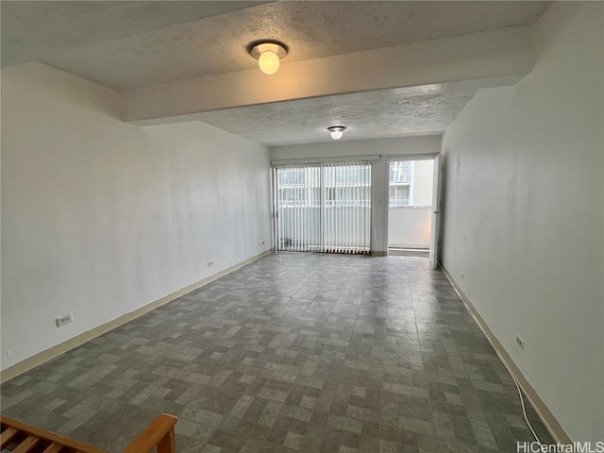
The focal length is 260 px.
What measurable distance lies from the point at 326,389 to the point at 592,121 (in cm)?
219

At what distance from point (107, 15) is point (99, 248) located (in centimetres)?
227

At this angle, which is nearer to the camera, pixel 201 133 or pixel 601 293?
pixel 601 293

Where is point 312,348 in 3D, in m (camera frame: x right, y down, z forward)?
(0.10, 1.13, 2.43)

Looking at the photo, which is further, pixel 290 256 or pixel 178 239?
pixel 290 256

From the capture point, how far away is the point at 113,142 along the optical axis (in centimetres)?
291

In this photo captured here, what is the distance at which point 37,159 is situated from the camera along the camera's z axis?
2240 mm

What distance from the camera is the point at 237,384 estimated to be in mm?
1980

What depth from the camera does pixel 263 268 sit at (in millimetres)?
5281

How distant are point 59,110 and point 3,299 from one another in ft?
5.50

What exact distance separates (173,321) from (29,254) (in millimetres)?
1445

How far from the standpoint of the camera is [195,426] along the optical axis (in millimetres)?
1627

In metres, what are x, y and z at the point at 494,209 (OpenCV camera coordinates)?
(1.86, -0.16, 2.53)

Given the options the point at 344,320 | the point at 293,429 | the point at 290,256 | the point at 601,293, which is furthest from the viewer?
the point at 290,256

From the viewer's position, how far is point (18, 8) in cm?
126

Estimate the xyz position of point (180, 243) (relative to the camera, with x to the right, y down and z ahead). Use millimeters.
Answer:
(-1792, 258, 3871)

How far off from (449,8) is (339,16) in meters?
0.69

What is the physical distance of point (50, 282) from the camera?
2.35 m

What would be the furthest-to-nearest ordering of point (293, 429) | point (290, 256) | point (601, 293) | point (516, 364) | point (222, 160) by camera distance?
point (290, 256), point (222, 160), point (516, 364), point (293, 429), point (601, 293)

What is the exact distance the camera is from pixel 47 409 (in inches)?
70.4

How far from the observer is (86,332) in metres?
2.64

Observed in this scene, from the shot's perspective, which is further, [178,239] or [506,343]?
[178,239]

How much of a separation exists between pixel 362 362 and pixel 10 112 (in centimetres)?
350
